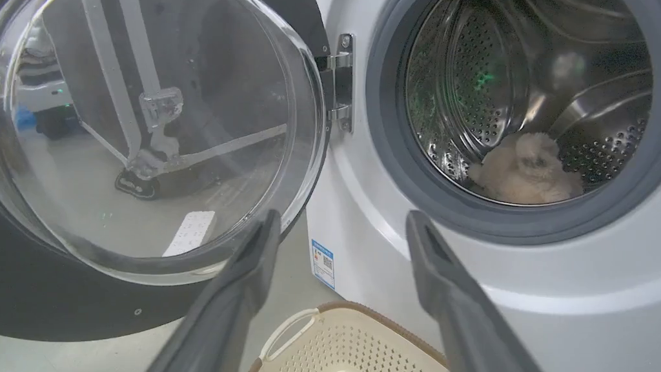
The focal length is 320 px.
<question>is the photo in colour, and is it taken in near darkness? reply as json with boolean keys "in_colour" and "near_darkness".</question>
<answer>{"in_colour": true, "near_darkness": false}</answer>
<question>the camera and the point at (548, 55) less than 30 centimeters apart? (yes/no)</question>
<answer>No</answer>
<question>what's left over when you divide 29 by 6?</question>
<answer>a remainder of 5</answer>
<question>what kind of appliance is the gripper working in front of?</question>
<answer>a front-loading washing machine</answer>
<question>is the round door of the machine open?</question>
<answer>yes, the round door is swung open to the left.</answer>
